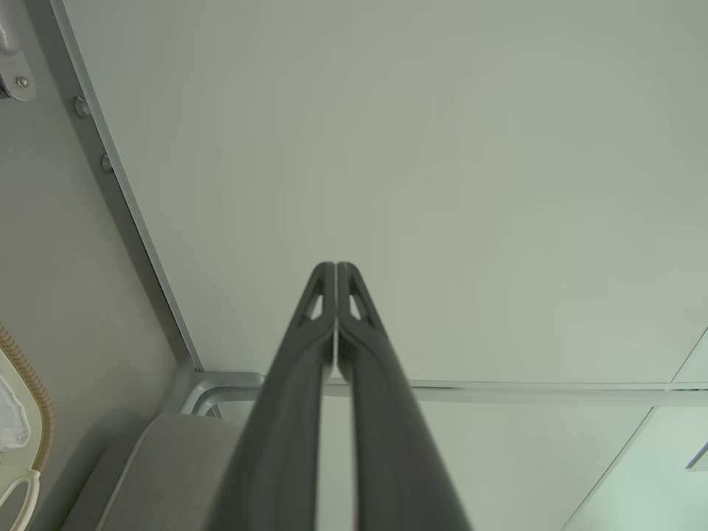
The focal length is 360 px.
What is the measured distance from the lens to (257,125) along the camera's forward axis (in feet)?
1.782

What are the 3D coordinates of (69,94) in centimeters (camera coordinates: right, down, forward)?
(-48.7, -29.4, 55.9)

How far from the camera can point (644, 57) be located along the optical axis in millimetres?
469

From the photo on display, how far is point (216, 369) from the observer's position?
87.9cm

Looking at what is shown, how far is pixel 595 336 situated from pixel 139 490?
0.878m

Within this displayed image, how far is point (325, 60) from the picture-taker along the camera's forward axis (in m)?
0.490

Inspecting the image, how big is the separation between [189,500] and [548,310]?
71.2cm

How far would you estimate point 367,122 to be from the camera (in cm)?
53.6

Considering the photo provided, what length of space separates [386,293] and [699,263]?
1.764 feet

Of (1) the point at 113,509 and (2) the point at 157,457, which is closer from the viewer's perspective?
(1) the point at 113,509

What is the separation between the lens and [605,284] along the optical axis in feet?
2.214

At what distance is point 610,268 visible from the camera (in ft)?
2.144

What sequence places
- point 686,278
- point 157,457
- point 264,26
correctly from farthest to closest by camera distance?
point 686,278, point 157,457, point 264,26

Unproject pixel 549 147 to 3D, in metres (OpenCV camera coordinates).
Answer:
(0.288, -0.173, 0.542)

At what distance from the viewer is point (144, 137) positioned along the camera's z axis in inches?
21.86

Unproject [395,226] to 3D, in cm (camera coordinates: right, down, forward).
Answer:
(7.3, -6.8, 63.7)

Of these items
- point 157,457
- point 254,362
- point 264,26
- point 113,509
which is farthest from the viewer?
point 254,362

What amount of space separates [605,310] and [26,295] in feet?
3.240

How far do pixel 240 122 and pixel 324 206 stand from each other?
0.192 m

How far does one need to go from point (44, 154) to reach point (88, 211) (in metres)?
0.122

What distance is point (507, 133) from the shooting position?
1.753ft

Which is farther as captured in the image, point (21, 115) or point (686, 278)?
point (686, 278)

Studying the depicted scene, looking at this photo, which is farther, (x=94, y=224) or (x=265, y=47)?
(x=94, y=224)
